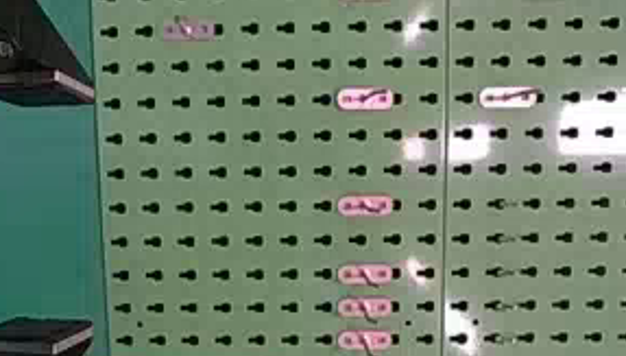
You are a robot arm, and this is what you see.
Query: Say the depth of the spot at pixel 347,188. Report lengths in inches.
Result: About 30.7 inches from the camera.
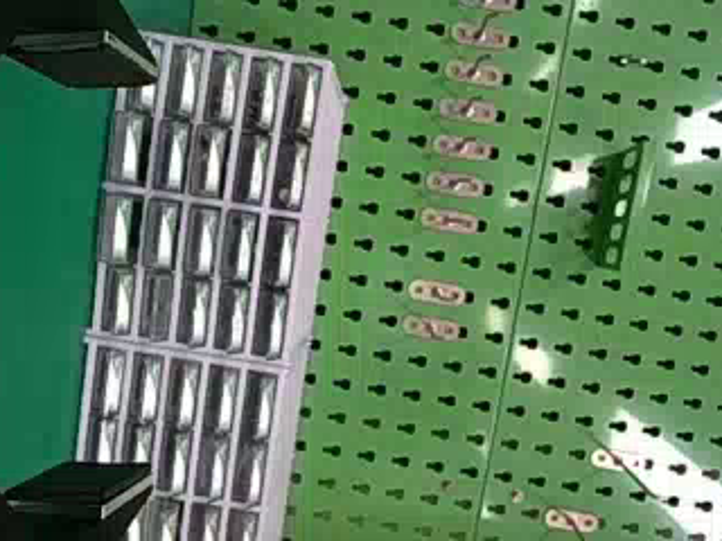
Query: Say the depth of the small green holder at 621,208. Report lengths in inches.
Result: About 28.4 inches from the camera.
